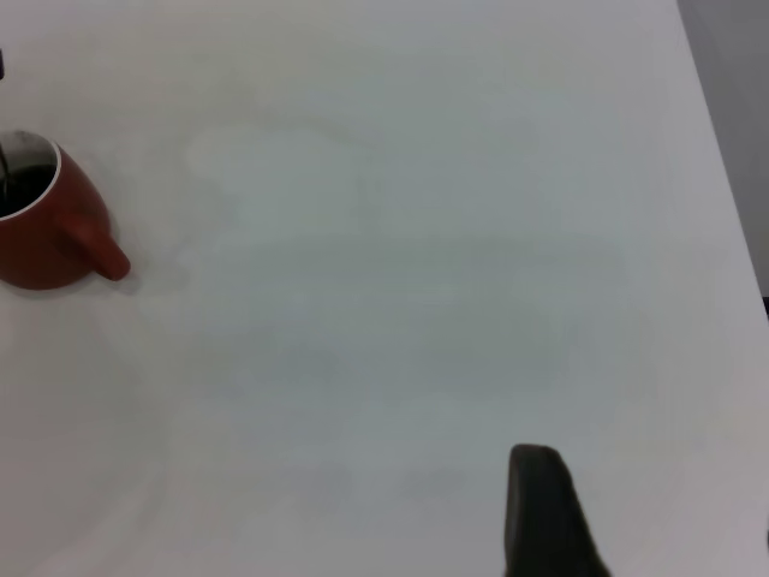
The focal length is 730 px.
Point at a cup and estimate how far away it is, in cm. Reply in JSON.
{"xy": [47, 230], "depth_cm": 48.1}
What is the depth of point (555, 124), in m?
0.617
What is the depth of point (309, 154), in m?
0.602
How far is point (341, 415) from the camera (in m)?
0.493
